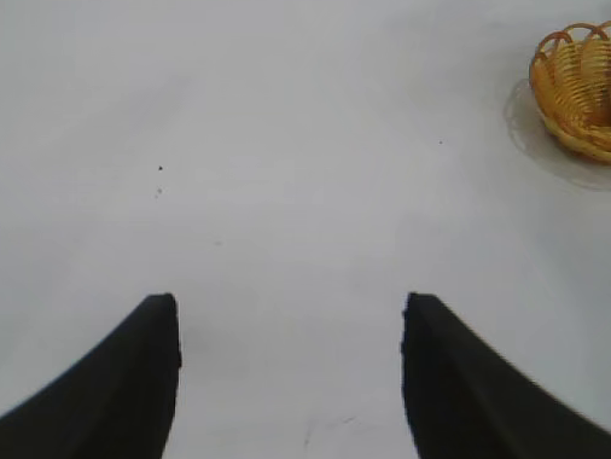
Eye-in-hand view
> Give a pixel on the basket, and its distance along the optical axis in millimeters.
575,106, 445 mm
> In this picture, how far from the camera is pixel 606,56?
443 mm.
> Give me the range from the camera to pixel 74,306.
364 mm.
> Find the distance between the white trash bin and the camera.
I can't answer that: there isn't a white trash bin in the photo.
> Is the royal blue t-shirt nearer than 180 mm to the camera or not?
The camera can't see the royal blue t-shirt from here.
